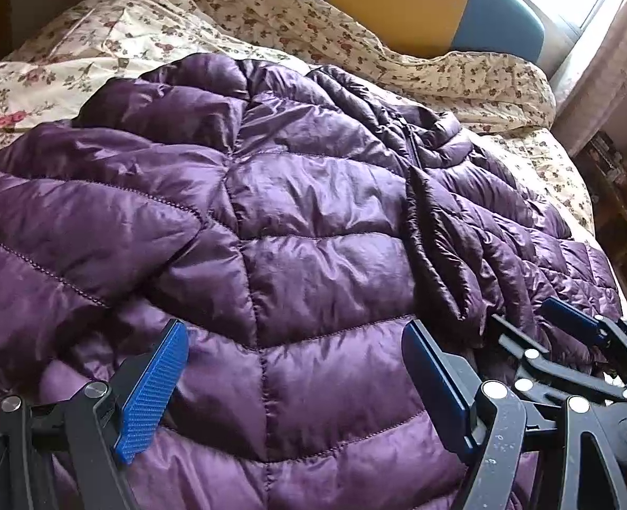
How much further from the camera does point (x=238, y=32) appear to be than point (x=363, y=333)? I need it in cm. 48.0
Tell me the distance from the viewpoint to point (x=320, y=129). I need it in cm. 21.6
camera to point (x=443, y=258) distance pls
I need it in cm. 18.2
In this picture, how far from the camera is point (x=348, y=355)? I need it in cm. 13.9
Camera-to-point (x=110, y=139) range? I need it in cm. 14.1
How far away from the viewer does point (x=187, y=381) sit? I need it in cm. 10.9
